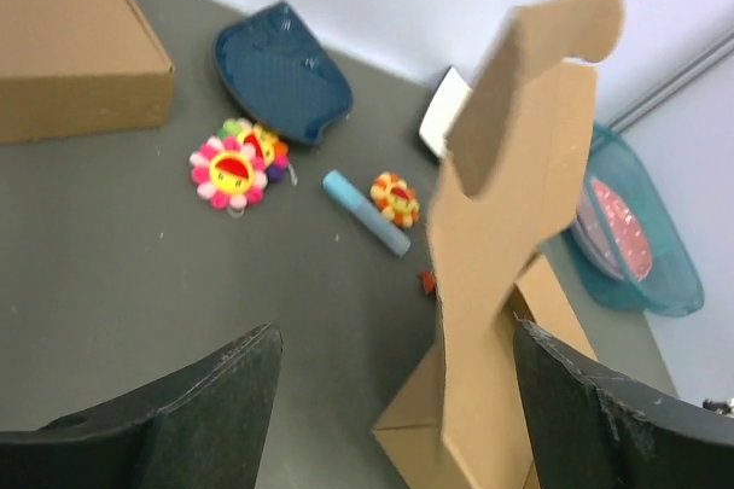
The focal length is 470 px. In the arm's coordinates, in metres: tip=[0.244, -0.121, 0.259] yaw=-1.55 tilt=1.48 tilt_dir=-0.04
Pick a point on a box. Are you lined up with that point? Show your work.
Box: at (87, 67)
Spot straight below the gripper: (197, 469)
Gap right in the picture ≈ -0.155 m
Gap up in the picture ≈ 0.248 m
Picture right, in the arm's axes = (cos(yaw), sin(yaw)) = (cos(-1.55), sin(-1.55)) = (0.021, -1.000)
Picture up, in the arm's axes = (-sin(yaw), cos(yaw)) = (1.000, 0.021)
Move = gap right * picture right + gap up * picture up = -0.155 * (0.021, -1.000) + 0.248 * (1.000, 0.021) = (0.245, 0.160) m
Target = tip + move = (0.244, -0.121) + (0.245, 0.160) = (0.489, 0.039) m
Length of the move = sqrt(0.245^2 + 0.160^2) = 0.293 m
Lined up (within 0.02 m)? 0.293 >= 0.02, so no
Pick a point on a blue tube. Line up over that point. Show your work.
Blue tube: at (347, 196)
Spot straight below the gripper: (197, 469)
Gap right in the picture ≈ 0.086 m
Gap up in the picture ≈ 0.279 m
Picture right, in the arm's axes = (cos(yaw), sin(yaw)) = (cos(-1.55), sin(-1.55)) = (0.021, -1.000)
Picture up, in the arm's axes = (-sin(yaw), cos(yaw)) = (1.000, 0.021)
Move = gap right * picture right + gap up * picture up = 0.086 * (0.021, -1.000) + 0.279 * (1.000, 0.021) = (0.281, -0.080) m
Target = tip + move = (0.244, -0.121) + (0.281, -0.080) = (0.525, -0.201) m
Length of the move = sqrt(0.281^2 + (-0.080)^2) = 0.292 m
Lined up to begin with (within 0.02 m)? 0.292 >= 0.02, so no
